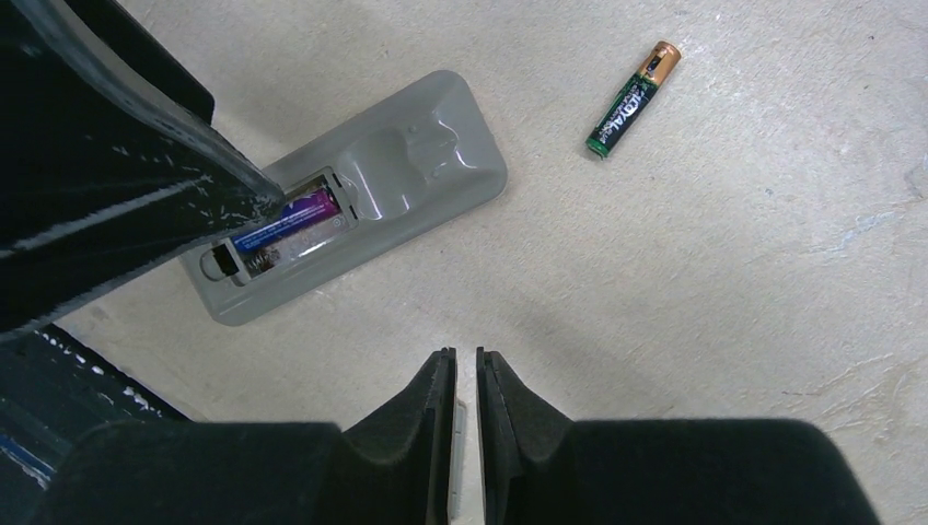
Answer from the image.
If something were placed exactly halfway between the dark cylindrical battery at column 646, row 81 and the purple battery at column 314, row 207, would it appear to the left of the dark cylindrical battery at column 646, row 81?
yes

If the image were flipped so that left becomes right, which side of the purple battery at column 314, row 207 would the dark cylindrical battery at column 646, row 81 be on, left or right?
left

